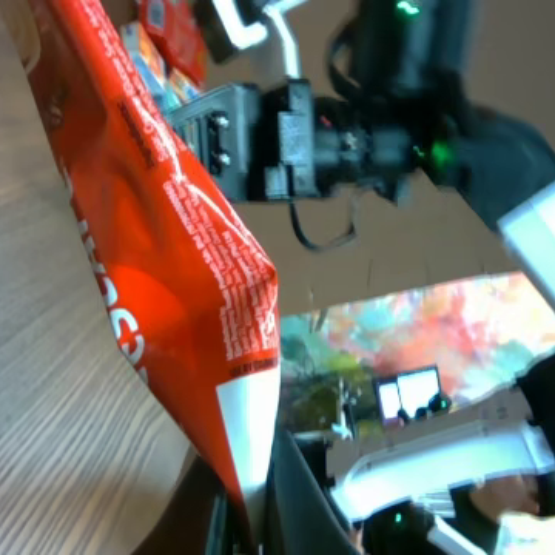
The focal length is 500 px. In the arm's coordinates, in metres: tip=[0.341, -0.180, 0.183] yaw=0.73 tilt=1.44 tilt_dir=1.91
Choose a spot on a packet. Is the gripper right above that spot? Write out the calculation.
Packet: at (165, 232)
Going straight down, the gripper lands: left of the picture
Gap right in the picture ≈ -0.039 m (as if seen from straight overhead; perspective puts the point's pixel right of the landing spot)
Gap up in the picture ≈ 0.023 m
Picture right, in the arm's axes = (cos(yaw), sin(yaw)) = (cos(0.73), sin(0.73)) = (0.745, 0.667)
Picture up, in the arm's axes = (-sin(yaw), cos(yaw)) = (-0.667, 0.745)
Move = gap right × picture right + gap up × picture up = -0.039 × (0.745, 0.667) + 0.023 × (-0.667, 0.745) = (-0.044, -0.009) m
Target = tip + move = (0.341, -0.180) + (-0.044, -0.009) = (0.297, -0.189) m
Length of the move = √((-0.044)² + (-0.009)²) = 0.045 m
Lined up (within 0.02 m)? 0.045 ≥ 0.02, so no
